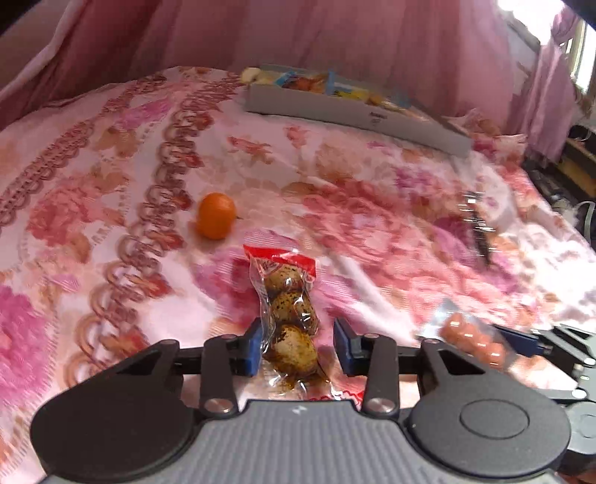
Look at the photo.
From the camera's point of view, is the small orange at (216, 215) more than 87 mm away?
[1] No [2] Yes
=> [2] Yes
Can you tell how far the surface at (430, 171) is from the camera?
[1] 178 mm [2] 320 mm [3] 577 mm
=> [2] 320 mm
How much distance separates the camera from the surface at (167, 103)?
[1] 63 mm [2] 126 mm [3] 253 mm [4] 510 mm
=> [3] 253 mm
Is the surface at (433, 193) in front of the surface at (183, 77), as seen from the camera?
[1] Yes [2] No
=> [1] Yes
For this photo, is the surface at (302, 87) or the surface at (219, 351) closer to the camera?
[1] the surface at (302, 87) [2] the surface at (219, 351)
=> [2] the surface at (219, 351)
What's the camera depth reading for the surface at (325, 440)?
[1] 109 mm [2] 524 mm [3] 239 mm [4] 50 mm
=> [4] 50 mm
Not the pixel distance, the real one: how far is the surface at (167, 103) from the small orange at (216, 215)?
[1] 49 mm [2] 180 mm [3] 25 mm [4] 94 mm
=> [2] 180 mm
